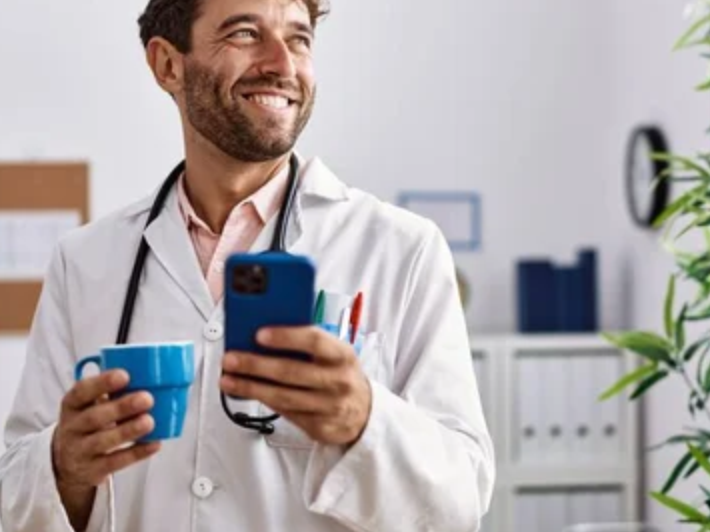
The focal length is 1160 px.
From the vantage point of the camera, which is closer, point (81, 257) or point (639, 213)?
point (81, 257)

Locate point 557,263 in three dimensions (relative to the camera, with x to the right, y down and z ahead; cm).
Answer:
(73, -1, 415)

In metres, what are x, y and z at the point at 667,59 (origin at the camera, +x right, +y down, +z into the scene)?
(0.96, -0.64, 3.53)

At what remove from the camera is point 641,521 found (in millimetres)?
3750

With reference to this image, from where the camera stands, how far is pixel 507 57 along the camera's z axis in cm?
413

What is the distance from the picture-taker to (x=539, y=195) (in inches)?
163

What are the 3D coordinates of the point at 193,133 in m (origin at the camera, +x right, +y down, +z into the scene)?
(-0.21, -0.18, 1.55)

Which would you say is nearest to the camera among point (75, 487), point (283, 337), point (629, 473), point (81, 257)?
point (283, 337)

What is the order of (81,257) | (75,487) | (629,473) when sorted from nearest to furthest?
(75,487) → (81,257) → (629,473)

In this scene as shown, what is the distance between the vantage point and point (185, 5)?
1.57 metres

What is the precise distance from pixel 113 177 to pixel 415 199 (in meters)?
1.03

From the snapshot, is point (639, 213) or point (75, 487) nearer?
point (75, 487)

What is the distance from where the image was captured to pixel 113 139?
4022 millimetres

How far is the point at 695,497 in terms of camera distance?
3259 mm

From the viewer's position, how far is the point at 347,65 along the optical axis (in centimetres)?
409

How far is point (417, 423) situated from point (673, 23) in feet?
8.37

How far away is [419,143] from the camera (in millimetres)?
4091

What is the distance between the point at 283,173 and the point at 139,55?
8.53 feet

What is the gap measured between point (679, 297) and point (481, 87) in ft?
3.75

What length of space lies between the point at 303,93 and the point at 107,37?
271cm

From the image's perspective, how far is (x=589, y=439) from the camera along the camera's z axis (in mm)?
3678

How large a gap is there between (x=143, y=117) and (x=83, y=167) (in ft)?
0.86
